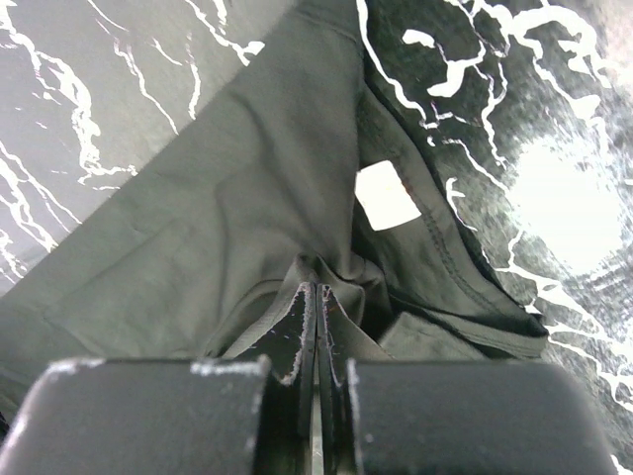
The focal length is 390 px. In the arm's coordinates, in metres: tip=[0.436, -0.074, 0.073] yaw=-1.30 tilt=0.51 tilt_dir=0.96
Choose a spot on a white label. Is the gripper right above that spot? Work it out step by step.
White label: at (383, 197)
Spot straight below the gripper: (356, 228)
Gap right in the image ≈ 0.012 m
Gap up in the image ≈ 0.018 m
Image right, in the arm's axes = (cos(yaw), sin(yaw)) = (cos(-1.30), sin(-1.30)) = (0.267, -0.964)
Image up, in the arm's axes = (-sin(yaw), cos(yaw)) = (0.964, 0.267)
Move = gap right * image right + gap up * image up = 0.012 * (0.267, -0.964) + 0.018 * (0.964, 0.267) = (0.021, -0.007) m
Target = tip + move = (0.436, -0.074) + (0.021, -0.007) = (0.457, -0.081) m
Distance to move = sqrt(0.021^2 + (-0.007)^2) = 0.022 m
Lined up (within 0.02 m)? 0.022 >= 0.02, so no
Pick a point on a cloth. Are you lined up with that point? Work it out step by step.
Cloth: at (188, 264)
Spot straight below the gripper: (356, 228)
Gap right in the image ≈ -0.112 m
Gap up in the image ≈ -0.045 m
Image right, in the arm's axes = (cos(yaw), sin(yaw)) = (cos(-1.30), sin(-1.30)) = (0.267, -0.964)
Image up, in the arm's axes = (-sin(yaw), cos(yaw)) = (0.964, 0.267)
Move = gap right * image right + gap up * image up = -0.112 * (0.267, -0.964) + (-0.045) * (0.964, 0.267) = (-0.073, 0.096) m
Target = tip + move = (0.436, -0.074) + (-0.073, 0.096) = (0.363, 0.022) m
Distance to move = sqrt((-0.073)^2 + 0.096^2) = 0.121 m
Lined up (within 0.02 m)? 0.121 >= 0.02, so no
